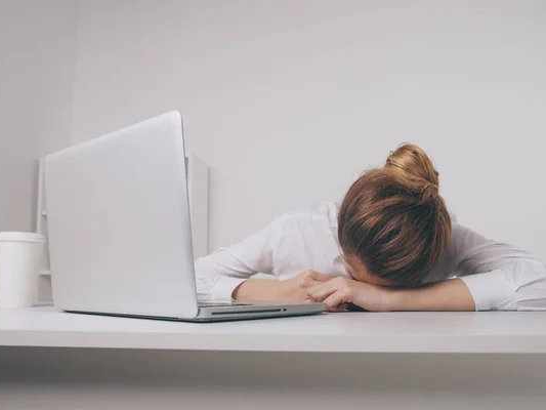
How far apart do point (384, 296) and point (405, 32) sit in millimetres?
2272

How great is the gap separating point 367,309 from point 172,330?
0.66 m

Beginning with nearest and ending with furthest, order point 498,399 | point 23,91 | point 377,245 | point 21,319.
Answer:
point 498,399, point 21,319, point 377,245, point 23,91

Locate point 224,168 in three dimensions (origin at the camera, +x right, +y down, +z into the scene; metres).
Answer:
(-0.26, -0.20, 3.12)

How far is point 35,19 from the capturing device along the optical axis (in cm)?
294

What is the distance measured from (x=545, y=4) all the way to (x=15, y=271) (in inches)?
117

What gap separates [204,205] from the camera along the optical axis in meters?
3.01

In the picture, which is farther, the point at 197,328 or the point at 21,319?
the point at 21,319

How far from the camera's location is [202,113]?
3.20 m

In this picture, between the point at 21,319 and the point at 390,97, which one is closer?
the point at 21,319

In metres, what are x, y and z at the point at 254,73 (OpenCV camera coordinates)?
(-0.10, -0.74, 3.19)

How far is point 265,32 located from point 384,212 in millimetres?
2287

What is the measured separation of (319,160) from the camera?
10.0 feet

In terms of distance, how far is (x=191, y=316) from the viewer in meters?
0.71

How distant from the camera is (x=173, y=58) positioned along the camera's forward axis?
3262mm

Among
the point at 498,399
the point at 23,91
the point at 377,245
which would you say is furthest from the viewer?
the point at 23,91

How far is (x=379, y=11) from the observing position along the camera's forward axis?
123 inches

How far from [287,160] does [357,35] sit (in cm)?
80

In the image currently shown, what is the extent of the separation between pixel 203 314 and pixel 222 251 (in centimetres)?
95

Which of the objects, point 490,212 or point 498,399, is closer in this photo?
point 498,399

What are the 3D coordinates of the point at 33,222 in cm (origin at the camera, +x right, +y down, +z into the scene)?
(-122, 9, 291)

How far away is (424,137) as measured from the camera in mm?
2987

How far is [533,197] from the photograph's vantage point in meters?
2.88
